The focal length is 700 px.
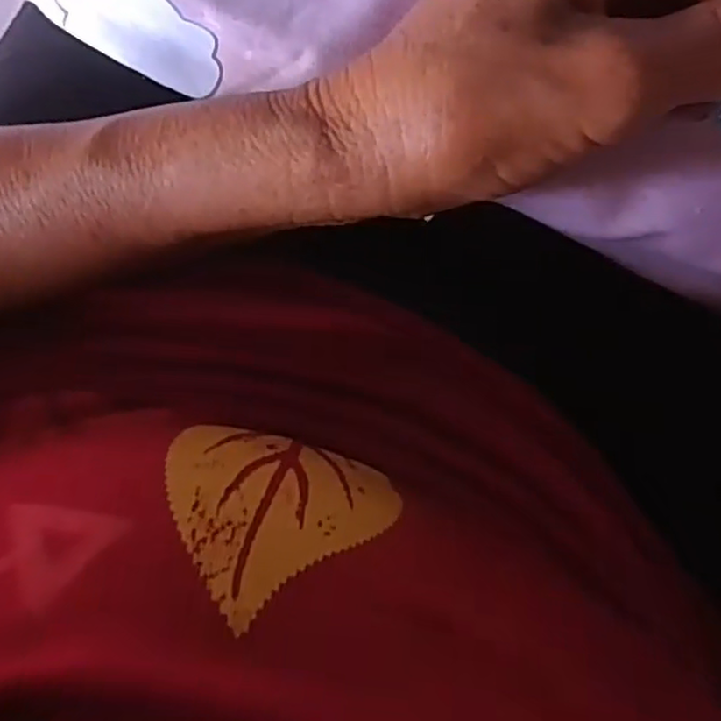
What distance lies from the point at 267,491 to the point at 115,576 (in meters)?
0.031

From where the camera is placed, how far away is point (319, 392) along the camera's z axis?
0.204 m

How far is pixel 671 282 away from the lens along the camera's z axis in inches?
10.41

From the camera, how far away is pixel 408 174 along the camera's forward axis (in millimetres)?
156

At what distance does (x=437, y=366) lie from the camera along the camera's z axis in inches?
8.84

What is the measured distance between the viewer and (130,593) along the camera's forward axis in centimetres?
12.4

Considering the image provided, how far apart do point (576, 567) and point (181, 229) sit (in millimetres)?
140

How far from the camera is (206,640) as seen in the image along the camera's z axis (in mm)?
123

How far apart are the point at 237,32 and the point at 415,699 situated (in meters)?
0.185

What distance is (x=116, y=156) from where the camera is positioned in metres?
0.168

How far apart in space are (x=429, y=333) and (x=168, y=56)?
0.426 ft

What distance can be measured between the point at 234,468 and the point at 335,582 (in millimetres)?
30

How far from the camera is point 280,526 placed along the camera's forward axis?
0.456ft

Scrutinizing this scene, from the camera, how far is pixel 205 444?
0.509 ft

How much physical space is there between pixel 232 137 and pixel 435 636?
11.5 centimetres

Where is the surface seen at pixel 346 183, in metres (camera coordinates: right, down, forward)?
(-0.004, -0.042, 0.159)

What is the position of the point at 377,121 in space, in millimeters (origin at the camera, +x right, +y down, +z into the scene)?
(4, -55, 153)

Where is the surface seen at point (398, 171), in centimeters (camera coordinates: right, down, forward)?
(0.8, -4.5, 15.6)
